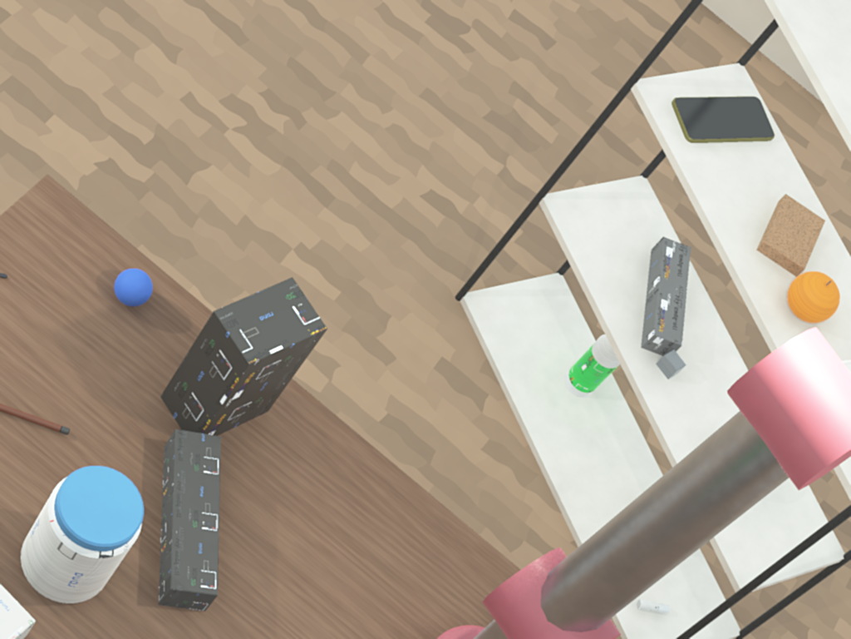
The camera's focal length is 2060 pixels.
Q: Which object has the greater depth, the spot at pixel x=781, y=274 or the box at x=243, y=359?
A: spot at pixel x=781, y=274
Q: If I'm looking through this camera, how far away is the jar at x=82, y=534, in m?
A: 1.88
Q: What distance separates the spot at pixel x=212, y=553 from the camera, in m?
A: 2.02
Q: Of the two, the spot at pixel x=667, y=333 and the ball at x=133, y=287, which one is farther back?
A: spot at pixel x=667, y=333
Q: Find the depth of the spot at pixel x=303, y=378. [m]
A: 3.10
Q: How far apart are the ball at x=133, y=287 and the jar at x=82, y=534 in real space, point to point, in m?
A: 0.36
